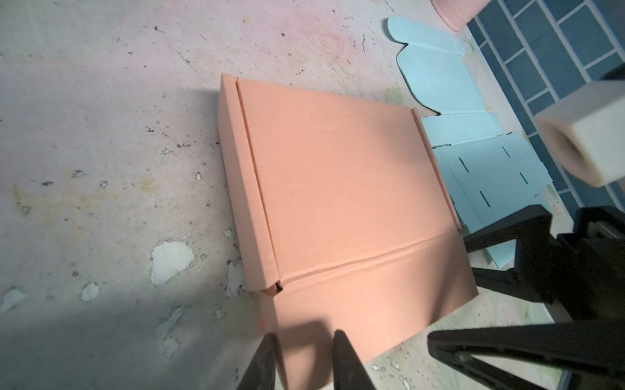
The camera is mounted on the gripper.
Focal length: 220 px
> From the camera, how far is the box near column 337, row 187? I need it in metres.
0.118 m
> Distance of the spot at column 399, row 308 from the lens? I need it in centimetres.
10.9 cm
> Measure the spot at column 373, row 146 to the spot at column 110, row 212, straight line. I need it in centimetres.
14.7 cm
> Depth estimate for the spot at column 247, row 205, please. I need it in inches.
3.7 in
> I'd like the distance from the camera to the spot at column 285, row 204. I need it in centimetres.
9.9 cm
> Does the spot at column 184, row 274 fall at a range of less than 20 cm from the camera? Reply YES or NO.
YES
